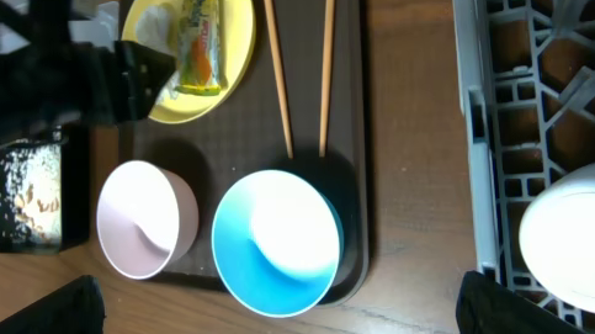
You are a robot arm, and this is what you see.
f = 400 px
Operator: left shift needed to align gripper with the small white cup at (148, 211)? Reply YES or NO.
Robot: YES
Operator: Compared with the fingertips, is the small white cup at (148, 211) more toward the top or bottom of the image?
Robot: top
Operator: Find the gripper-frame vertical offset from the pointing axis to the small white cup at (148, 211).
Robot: 0.167 meters down
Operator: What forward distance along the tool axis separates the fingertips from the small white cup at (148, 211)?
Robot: 0.316 meters
